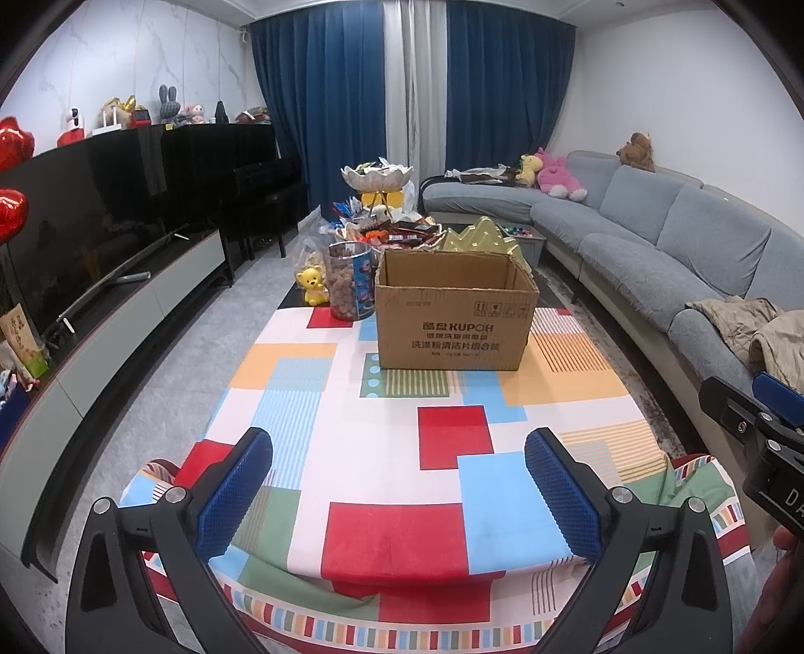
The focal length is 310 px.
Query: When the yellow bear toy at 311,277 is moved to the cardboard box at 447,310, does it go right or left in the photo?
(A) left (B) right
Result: B
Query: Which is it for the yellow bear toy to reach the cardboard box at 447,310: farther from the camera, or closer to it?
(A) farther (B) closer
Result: B
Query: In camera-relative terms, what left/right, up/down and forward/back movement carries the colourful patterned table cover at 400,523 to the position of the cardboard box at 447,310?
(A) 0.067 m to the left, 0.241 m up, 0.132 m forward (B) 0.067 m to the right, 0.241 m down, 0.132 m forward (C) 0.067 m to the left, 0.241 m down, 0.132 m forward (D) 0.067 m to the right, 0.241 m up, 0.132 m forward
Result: D
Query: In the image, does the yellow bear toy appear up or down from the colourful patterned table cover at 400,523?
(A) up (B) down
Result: A
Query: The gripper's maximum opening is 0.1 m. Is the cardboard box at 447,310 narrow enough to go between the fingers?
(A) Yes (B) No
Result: B
